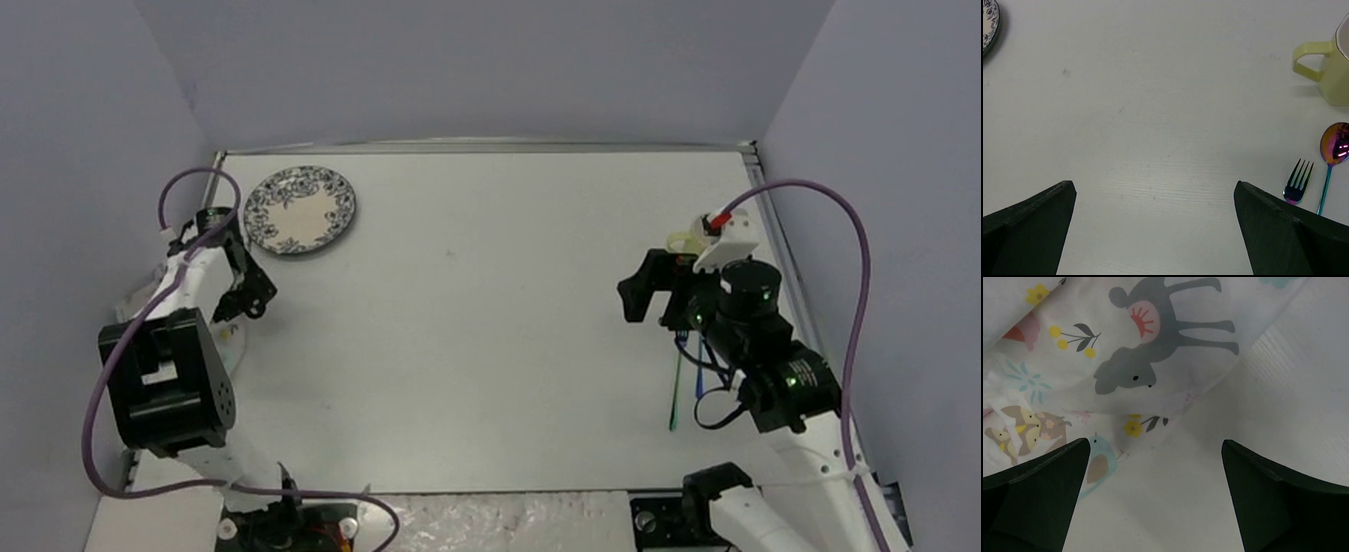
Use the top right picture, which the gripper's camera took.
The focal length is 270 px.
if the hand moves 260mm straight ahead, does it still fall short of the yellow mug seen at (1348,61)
nope
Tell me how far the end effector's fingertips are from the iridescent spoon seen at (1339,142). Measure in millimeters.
293
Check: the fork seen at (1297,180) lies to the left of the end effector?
nope
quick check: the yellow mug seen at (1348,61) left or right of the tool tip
right
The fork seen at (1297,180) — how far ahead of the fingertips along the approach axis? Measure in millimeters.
116
